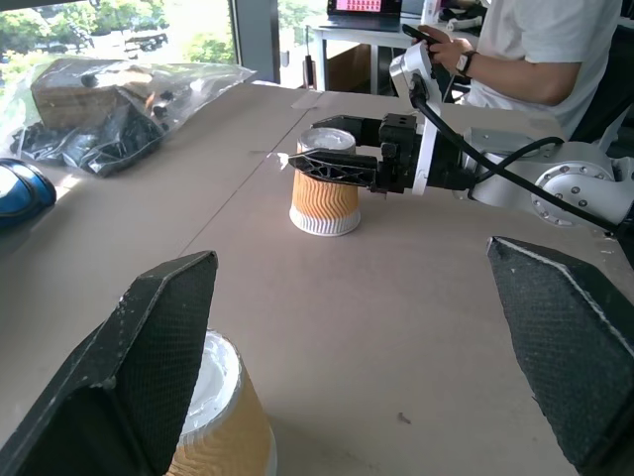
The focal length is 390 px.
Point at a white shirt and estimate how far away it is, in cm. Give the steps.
Position in the image: (540, 45)
Opposite edges: (479, 37), (603, 71)
Size in pixels = √((603 − 479)² + (71 − 37)²) = 129 px
Real size ≈ 29.7 cm
Distance = focal length × real size / size in pixels = 390 × 29.7 / 129 = 89.8 cm
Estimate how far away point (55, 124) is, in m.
0.505
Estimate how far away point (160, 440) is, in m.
0.068
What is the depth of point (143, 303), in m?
0.068
